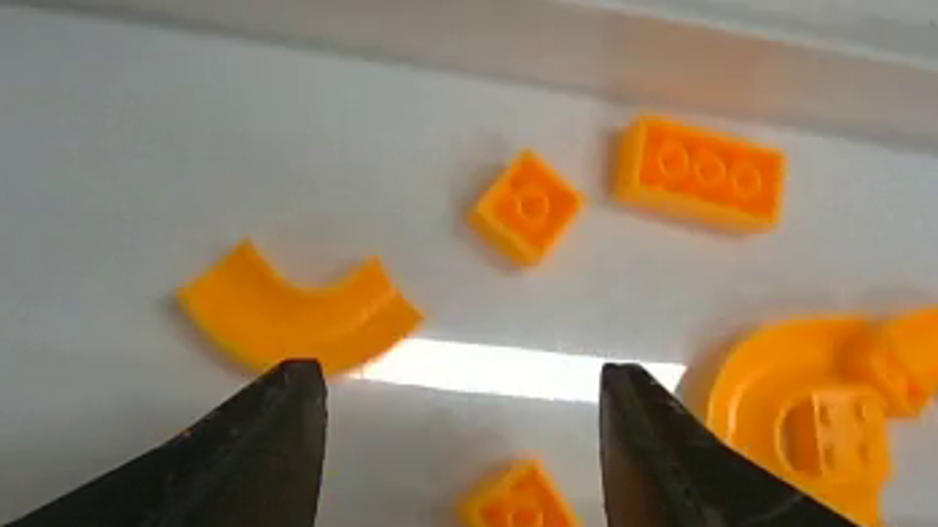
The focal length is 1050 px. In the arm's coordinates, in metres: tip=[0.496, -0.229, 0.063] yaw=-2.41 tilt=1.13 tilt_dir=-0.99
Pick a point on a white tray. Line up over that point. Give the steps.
White tray: pixel (60, 106)
Spot straight below the gripper: (412, 412)
Error right in the image ~ -0.064 m
Error up in the image ~ 0.052 m
Image right, in the arm's axes = (cos(yaw), sin(yaw)) = (cos(-2.41), sin(-2.41)) = (-0.744, -0.668)
Image up, in the arm's axes = (-sin(yaw), cos(yaw)) = (0.668, -0.744)
Move = error right * image right + error up * image up = -0.064 * (-0.744, -0.668) + 0.052 * (0.668, -0.744) = (0.082, 0.004) m
Target = tip + move = (0.496, -0.229) + (0.082, 0.004) = (0.578, -0.225) m
Length of the move = sqrt(0.082**2 + 0.004**2) = 0.082 m
Lined up before the move (within 0.02 m)? 0.082 >= 0.02, so no
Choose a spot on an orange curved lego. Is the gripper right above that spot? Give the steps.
Orange curved lego: pixel (251, 310)
Spot straight below the gripper: (412, 412)
Error right in the image ~ -0.030 m
Error up in the image ~ 0.016 m
Image right, in the arm's axes = (cos(yaw), sin(yaw)) = (cos(-2.41), sin(-2.41)) = (-0.744, -0.668)
Image up, in the arm's axes = (-sin(yaw), cos(yaw)) = (0.668, -0.744)
Move = error right * image right + error up * image up = -0.030 * (-0.744, -0.668) + 0.016 * (0.668, -0.744) = (0.033, 0.008) m
Target = tip + move = (0.496, -0.229) + (0.033, 0.008) = (0.529, -0.221) m
Length of the move = sqrt(0.033**2 + 0.008**2) = 0.034 m
Lined up (within 0.02 m)? 0.034 >= 0.02, so no
